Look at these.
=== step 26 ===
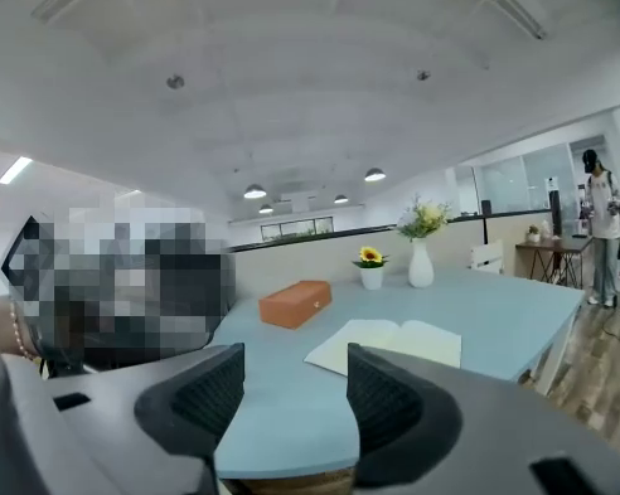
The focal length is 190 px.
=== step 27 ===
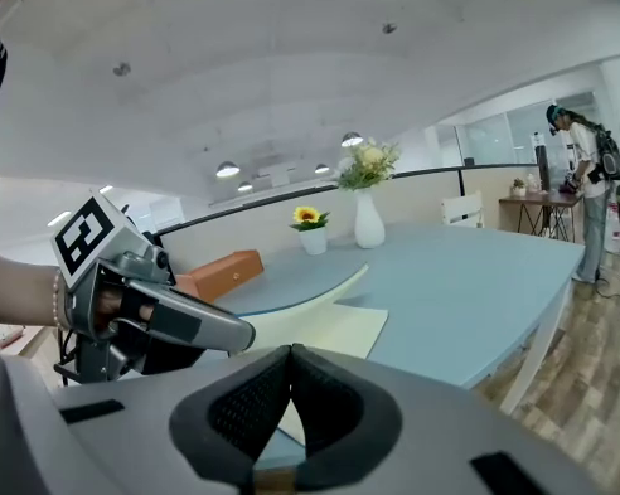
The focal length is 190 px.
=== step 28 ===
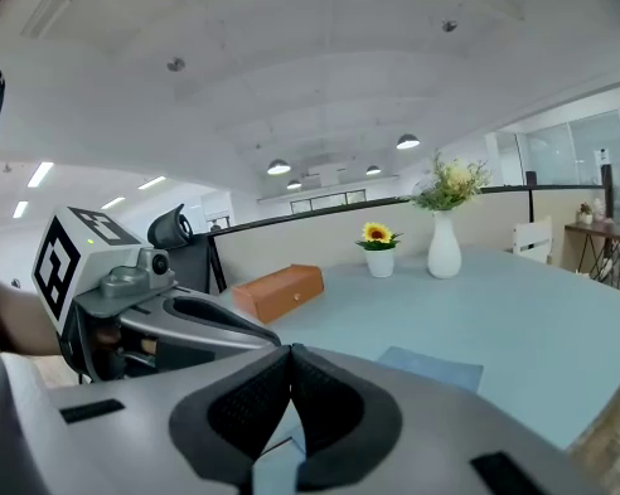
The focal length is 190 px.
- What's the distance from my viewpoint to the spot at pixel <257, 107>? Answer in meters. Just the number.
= 3.12
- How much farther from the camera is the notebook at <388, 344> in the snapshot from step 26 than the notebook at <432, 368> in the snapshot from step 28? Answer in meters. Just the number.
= 0.15
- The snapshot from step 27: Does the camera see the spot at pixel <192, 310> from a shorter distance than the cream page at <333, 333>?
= Yep.
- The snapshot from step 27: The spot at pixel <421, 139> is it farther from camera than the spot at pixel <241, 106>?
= Yep.
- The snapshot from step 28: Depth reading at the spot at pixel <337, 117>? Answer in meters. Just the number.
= 3.75
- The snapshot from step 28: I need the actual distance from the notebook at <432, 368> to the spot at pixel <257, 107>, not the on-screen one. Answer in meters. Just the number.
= 4.25
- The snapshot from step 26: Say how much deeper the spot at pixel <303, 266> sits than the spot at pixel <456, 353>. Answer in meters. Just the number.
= 0.65
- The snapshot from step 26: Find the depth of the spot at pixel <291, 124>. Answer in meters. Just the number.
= 3.47
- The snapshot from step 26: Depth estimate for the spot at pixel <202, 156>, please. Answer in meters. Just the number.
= 3.60
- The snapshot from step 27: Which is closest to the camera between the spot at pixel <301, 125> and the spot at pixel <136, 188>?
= spot at pixel <136, 188>
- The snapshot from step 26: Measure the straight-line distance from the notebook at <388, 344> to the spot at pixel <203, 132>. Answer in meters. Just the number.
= 4.23
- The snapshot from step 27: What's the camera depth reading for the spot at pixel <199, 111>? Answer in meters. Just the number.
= 2.83
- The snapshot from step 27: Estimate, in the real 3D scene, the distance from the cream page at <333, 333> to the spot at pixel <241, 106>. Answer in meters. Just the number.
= 4.37
